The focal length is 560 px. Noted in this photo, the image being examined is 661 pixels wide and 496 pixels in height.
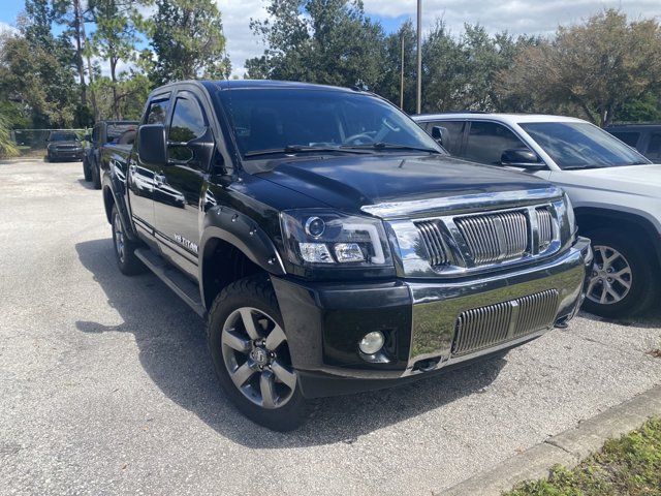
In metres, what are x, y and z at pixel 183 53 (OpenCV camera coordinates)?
(-9.90, -13.09, 37.56)

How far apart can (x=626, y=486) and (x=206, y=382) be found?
2.51 meters

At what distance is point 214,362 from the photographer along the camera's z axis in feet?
11.3

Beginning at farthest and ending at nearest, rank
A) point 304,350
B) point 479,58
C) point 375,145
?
point 479,58 → point 375,145 → point 304,350

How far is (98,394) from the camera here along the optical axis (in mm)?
3602

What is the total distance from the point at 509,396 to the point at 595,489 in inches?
40.5

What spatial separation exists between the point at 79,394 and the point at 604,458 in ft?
10.2

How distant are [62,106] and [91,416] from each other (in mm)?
45157

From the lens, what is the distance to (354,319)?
2561 mm

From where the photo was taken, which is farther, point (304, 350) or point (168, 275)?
point (168, 275)

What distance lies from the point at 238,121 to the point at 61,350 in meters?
2.27

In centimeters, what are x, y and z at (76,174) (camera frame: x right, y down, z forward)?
(-994, -289, 2189)

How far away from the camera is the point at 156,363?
408 cm

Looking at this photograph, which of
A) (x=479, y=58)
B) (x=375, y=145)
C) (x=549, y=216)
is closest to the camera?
(x=549, y=216)

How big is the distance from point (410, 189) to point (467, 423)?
143cm

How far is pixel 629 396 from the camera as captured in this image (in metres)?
3.57

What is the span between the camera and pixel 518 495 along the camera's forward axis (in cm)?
249

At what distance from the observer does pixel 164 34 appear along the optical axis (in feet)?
123

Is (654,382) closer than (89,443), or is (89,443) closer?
(89,443)

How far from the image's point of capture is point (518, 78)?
1021 inches

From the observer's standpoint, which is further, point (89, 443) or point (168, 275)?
point (168, 275)

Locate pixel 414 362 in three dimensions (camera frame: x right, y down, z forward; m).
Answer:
(0.40, 0.55, 2.69)

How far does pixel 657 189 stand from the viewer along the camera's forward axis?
4605 millimetres
